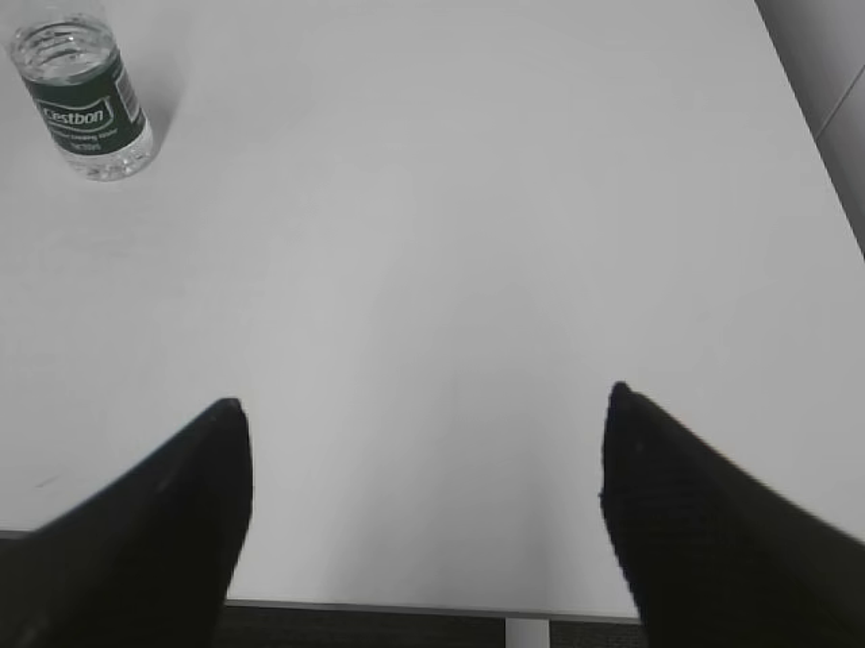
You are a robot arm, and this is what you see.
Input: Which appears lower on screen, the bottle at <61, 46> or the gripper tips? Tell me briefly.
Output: The gripper tips are lower in the picture.
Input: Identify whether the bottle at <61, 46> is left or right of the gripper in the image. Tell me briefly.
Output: The bottle at <61, 46> lies to the gripper's left.
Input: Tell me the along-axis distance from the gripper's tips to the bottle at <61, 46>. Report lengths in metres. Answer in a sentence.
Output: The forward distance from the fingertips along the tool axis to the bottle at <61, 46> is 0.297 m.
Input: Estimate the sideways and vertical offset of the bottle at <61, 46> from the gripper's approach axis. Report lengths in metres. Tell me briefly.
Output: Go 0.196 m left and 0.048 m up.
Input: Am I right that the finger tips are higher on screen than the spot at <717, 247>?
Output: No.
